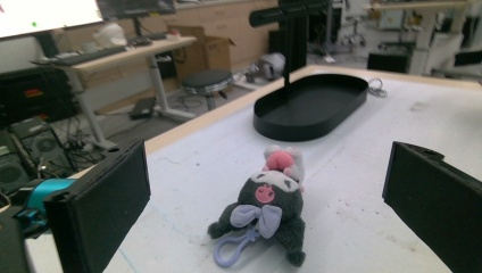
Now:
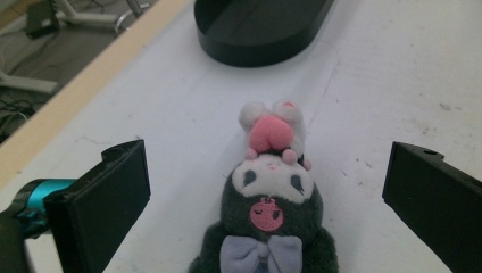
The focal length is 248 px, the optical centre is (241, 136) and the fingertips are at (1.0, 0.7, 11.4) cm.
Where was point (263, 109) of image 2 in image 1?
[278, 148]
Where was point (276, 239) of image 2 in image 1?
[267, 206]
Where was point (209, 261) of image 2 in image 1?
[224, 219]
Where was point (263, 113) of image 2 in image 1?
[278, 149]
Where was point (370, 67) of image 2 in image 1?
[364, 153]
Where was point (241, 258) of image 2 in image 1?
[244, 212]
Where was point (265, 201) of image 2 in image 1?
[266, 186]
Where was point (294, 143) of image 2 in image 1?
[293, 168]
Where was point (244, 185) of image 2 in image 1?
[257, 178]
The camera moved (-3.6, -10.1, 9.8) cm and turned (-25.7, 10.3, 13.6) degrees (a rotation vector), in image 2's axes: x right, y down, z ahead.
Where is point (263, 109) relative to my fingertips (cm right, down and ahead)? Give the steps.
Same point in image 1: (278, 148)
Lens distortion: small
Corrected for the turn = (278, 148) rotated by (25.7, -10.3, -13.6) degrees = (222, 28)
Disparity in y = 28 - 109 = -81 px
Pixels from centre = 28 - 136 = -108 px
Depth = (focal length × move down - pixels from centre × move ahead) / disparity = (248 × (-10.1) - (-108) × 9.8) / (-81) = (-2504.8 - (-1058.4)) / (-81) = -1446.4 / (-81) = 17.9 cm
Right of the camera = (x - centre x) × depth / focal length = (263 - 241) × 17.9 / 248 = 1.6 cm
Down from the camera = (y - centre y) × depth / focal length = (109 - 136) × 17.9 / 248 = -1.9 cm
Offset = (right, down, depth) - fingertips = (1.6, -1.9, 17.9) - (1.0, 0.7, 11.4) = (0.6, -2.6, 6.5) cm
Between the fingers? no
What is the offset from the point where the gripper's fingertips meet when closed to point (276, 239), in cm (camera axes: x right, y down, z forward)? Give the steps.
Same point in image 1: (267, 206)
Lens distortion: small
Corrected for the turn = (267, 206) rotated by (25.7, -10.3, -13.6) degrees = (224, 91)
Disparity in y = 91 - 239 = -148 px
Pixels from centre = 91 - 136 = -45 px
Depth = (focal length × move down - pixels from centre × move ahead) / disparity = (248 × (-10.1) - (-45) × 9.8) / (-148) = (-2504.8 - (-441)) / (-148) = -2063.8 / (-148) = 13.9 cm
Right of the camera = (x - centre x) × depth / focal length = (276 - 241) × 13.9 / 248 = 2.0 cm
Down from the camera = (y - centre y) × depth / focal length = (239 - 136) × 13.9 / 248 = 5.8 cm
Offset = (right, down, depth) - fingertips = (2.0, 5.8, 13.9) - (1.0, 0.7, 11.4) = (1.0, 5.1, 2.5) cm
Between the fingers? no
